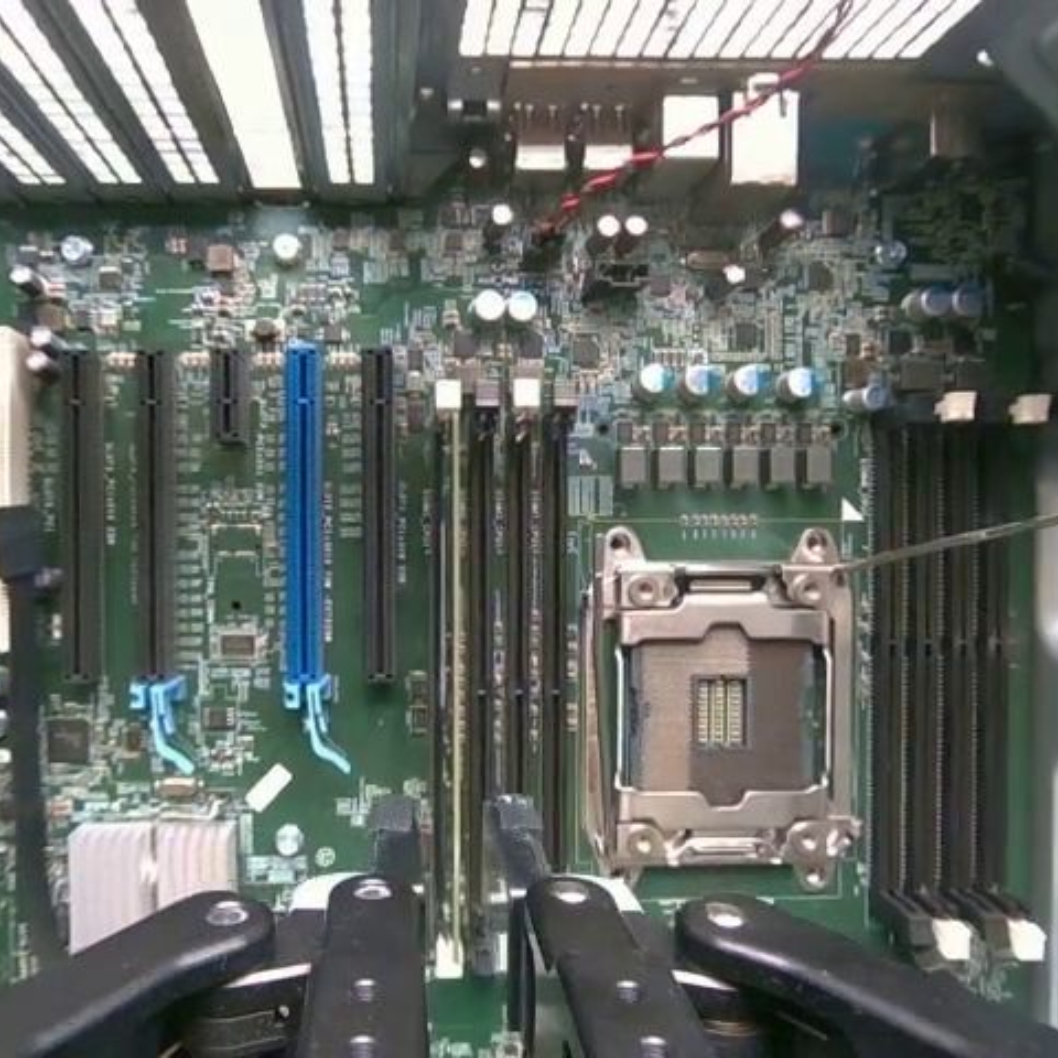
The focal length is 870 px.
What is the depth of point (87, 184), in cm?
22.8
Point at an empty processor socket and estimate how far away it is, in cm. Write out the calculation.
Pixel: (715, 715)
Opposite edges: (719, 864), (722, 562)
Apparent span = sqrt((722 - 719)**2 + (864 - 562)**2) = 302 px
Actual span ~ 8.4 cm
Depth = focal length * actual span / apparent span = 870 * 8.4 / 302 = 24.2 cm
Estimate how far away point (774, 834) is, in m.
0.24
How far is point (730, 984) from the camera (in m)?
0.09
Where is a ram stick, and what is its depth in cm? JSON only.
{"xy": [455, 660], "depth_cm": 23.8}
